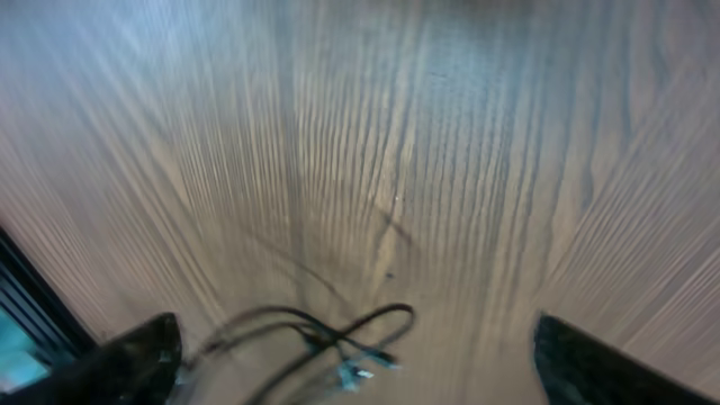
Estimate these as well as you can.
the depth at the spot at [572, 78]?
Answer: 18.7 centimeters.
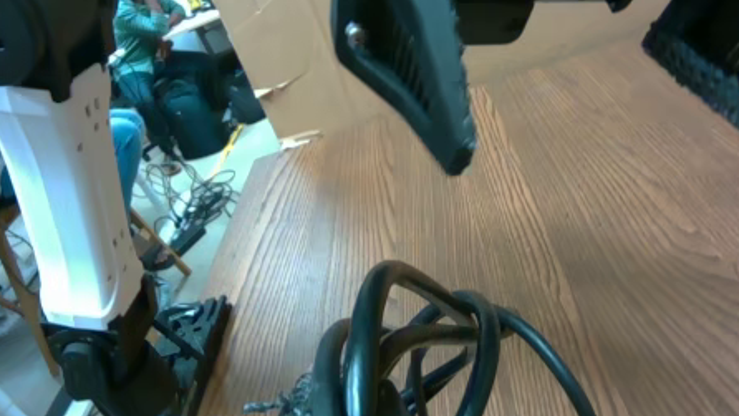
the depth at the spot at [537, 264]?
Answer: 52.1 centimeters.
